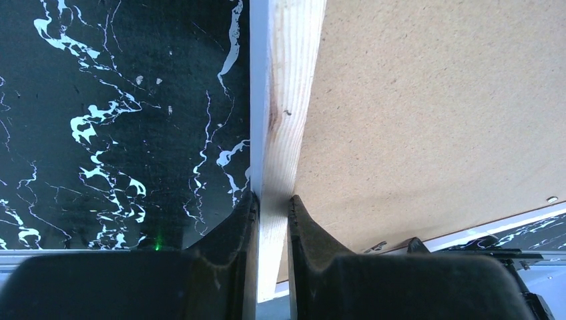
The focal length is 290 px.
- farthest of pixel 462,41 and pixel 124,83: Pixel 124,83.
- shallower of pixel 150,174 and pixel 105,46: Pixel 105,46.
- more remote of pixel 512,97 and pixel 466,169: Pixel 466,169.
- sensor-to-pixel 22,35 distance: 6.1 inches.
